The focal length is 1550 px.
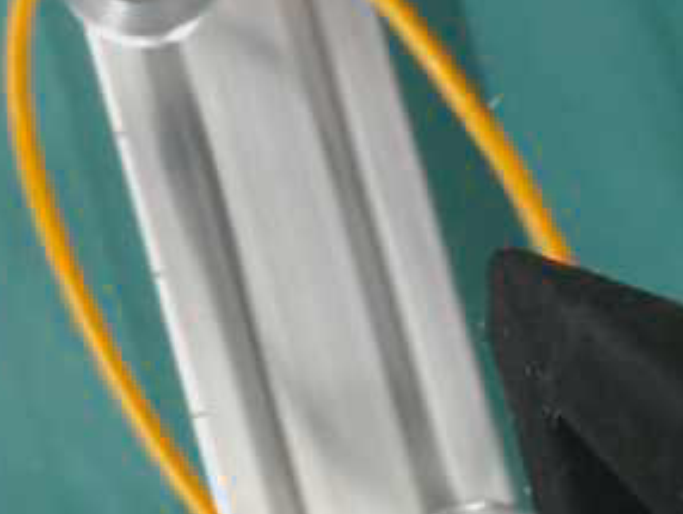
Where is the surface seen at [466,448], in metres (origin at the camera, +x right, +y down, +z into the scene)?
(0.026, 0.039, 0.321)

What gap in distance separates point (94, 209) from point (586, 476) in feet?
0.73

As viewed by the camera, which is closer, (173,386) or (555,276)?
(555,276)

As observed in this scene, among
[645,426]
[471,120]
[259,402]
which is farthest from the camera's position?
[259,402]

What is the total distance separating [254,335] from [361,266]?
0.03m

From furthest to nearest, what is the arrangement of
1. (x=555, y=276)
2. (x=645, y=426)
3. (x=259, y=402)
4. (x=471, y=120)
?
1. (x=259, y=402)
2. (x=471, y=120)
3. (x=555, y=276)
4. (x=645, y=426)

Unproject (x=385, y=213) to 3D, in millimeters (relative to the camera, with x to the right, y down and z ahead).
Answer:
(9, -9, 322)

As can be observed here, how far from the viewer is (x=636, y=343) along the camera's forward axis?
11.6 cm

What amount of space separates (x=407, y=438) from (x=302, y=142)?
6.4 cm

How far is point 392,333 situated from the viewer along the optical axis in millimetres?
321

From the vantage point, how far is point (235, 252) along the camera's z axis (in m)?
0.32

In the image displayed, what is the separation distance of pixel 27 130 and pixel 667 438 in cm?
19.2

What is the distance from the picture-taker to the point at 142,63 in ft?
1.04

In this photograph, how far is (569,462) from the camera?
0.450ft

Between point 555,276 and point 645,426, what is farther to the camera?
point 555,276

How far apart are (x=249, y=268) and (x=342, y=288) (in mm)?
19

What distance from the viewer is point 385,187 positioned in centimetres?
32.1

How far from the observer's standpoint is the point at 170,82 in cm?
31.8

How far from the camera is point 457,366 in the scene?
32.0 cm

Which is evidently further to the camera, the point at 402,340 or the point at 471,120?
the point at 402,340

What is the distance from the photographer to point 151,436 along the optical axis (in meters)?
0.28

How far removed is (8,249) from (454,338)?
0.10m

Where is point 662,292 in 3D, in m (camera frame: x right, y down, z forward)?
(0.071, 0.008, 0.352)
